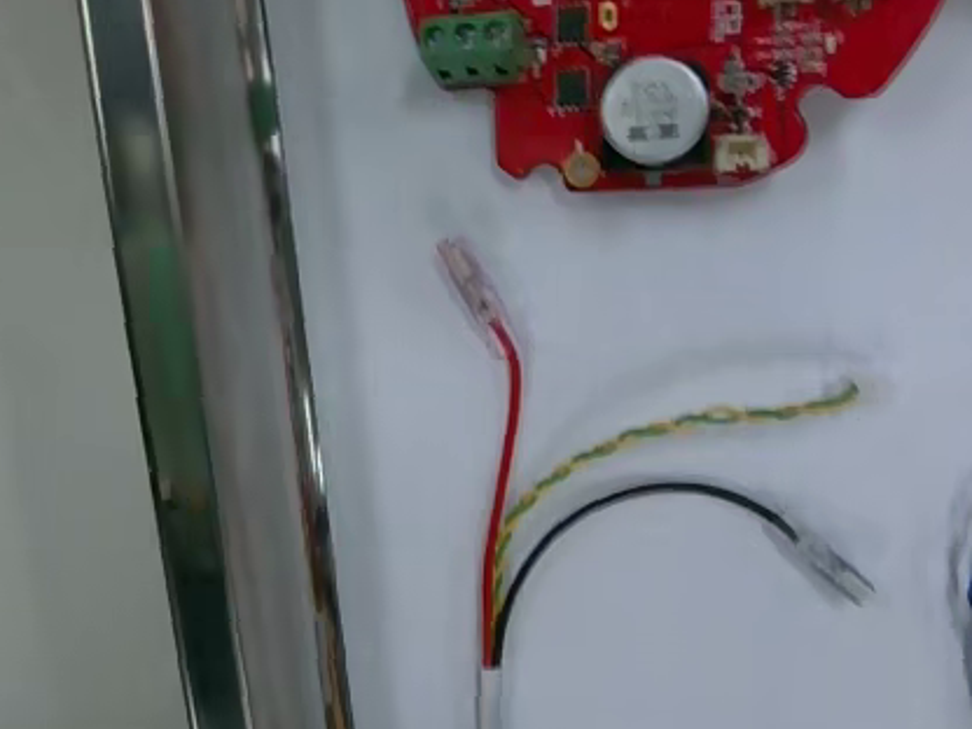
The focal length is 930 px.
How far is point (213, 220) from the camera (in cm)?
15.5
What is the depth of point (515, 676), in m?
0.19
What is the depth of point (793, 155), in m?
0.15
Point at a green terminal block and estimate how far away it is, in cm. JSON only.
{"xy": [456, 52], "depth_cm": 15.2}
